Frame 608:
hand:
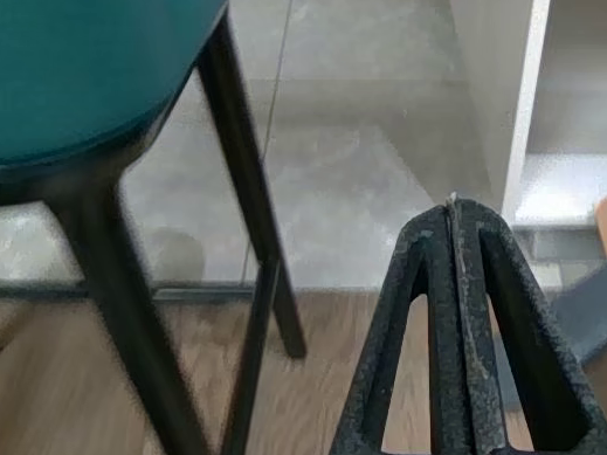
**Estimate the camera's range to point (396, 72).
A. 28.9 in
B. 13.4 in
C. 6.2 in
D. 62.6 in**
D.

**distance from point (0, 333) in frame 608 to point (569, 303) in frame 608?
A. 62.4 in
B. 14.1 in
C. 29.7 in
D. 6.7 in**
C.

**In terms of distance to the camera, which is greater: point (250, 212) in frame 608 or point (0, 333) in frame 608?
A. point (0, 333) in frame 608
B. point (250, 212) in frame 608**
A.

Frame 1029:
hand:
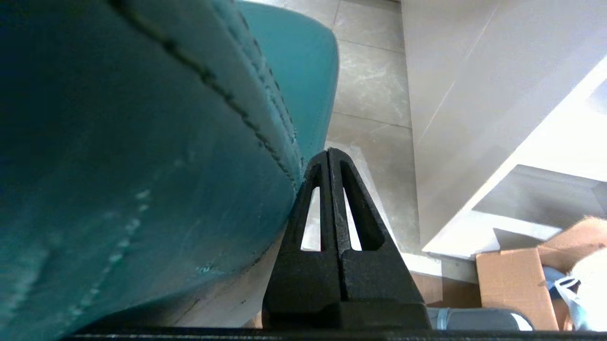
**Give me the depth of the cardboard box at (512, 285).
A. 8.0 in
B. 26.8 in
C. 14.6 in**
B.

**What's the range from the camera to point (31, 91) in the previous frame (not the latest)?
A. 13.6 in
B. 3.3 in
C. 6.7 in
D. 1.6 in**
A.

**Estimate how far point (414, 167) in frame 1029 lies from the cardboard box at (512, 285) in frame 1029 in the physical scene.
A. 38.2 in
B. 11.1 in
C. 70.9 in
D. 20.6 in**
D.

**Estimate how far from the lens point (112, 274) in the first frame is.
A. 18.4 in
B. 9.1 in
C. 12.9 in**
A.

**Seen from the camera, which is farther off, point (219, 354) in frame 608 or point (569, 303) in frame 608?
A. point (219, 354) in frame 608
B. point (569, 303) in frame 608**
A.

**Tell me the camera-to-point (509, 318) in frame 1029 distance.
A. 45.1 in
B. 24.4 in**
B.

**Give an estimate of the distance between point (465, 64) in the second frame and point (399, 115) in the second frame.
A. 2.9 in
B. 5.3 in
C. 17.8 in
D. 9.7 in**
C.

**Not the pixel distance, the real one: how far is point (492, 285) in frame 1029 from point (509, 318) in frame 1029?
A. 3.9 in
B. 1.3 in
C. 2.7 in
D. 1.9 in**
A.

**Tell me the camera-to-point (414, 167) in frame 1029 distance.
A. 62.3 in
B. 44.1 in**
B.

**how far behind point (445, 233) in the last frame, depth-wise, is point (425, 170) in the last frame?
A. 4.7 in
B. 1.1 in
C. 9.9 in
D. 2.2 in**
C.

